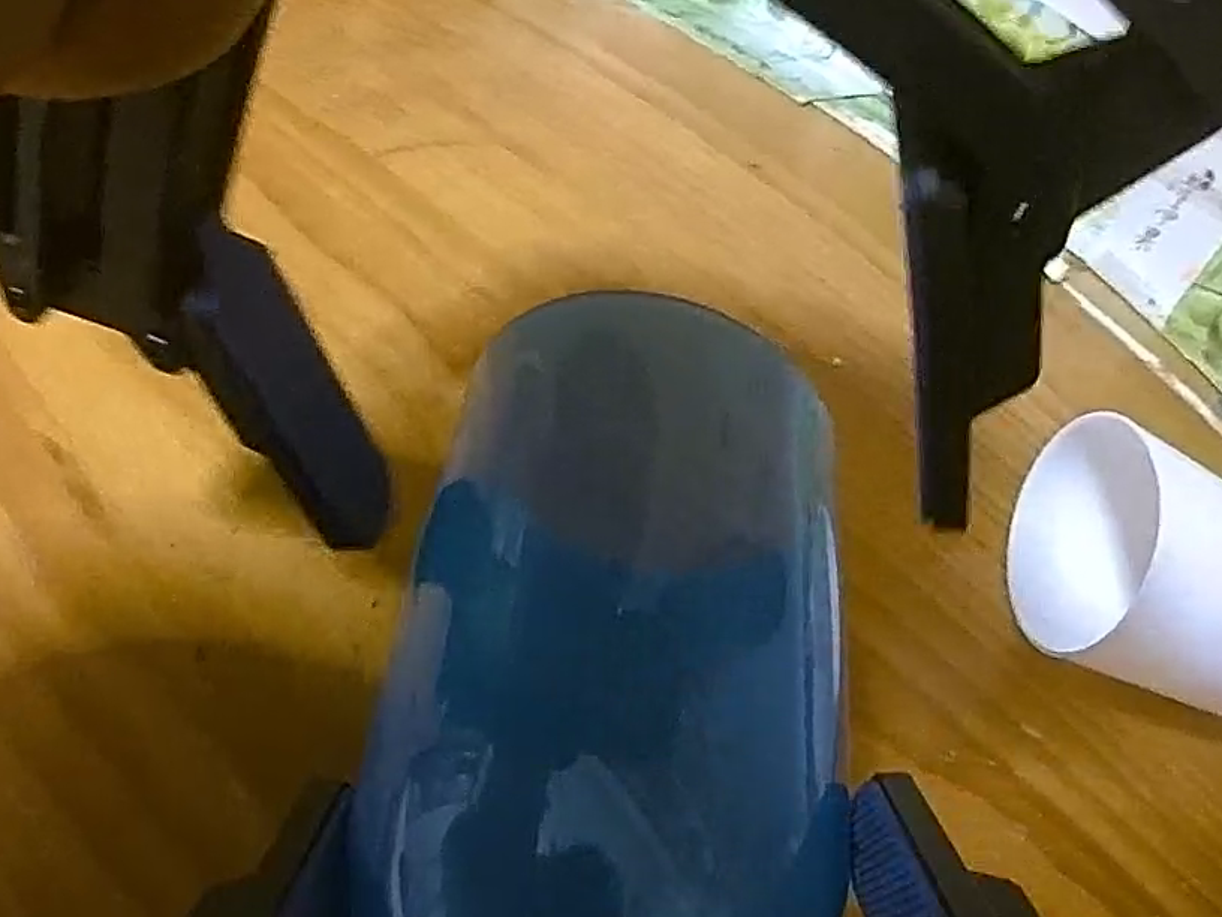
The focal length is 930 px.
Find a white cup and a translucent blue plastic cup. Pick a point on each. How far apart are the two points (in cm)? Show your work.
White cup: at (1146, 571), depth ~ 18.3 cm
Translucent blue plastic cup: at (605, 815), depth ~ 8.9 cm
Offset in the image plane ~ 12.1 cm
Depth offset = 18.3 - 8.9 = 9.4 cm
Distance = sqrt(offset in the image plane**2 + depth offset**2) = sqrt(12.1**2 + 9.4**2) = 15.3 cm
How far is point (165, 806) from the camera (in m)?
0.128
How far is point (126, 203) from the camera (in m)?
0.101
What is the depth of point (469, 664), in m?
0.102
